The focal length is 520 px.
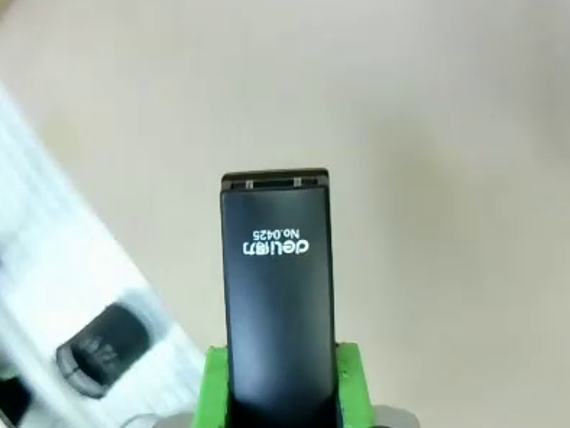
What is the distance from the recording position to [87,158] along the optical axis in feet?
1.273

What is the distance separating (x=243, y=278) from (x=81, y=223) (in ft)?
1.712

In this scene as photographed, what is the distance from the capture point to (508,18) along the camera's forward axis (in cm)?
25.9

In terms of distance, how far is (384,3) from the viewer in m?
0.280

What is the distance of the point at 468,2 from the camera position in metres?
0.264

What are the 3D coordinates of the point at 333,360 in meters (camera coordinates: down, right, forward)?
(0.039, 0.013, 0.136)

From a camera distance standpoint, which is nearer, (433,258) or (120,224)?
(433,258)

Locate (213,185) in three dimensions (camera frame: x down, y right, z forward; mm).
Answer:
(-20, -49, 359)

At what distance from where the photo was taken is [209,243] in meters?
0.378

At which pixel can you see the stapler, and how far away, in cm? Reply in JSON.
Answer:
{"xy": [278, 300], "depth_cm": 13.6}

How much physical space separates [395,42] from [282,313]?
205mm

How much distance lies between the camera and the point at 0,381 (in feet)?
2.393

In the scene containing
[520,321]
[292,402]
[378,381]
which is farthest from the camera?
[378,381]

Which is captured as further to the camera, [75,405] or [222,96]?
[75,405]

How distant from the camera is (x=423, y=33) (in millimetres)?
279

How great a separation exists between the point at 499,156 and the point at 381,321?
13.8cm

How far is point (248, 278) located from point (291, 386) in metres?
0.031

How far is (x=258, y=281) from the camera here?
13.6 cm
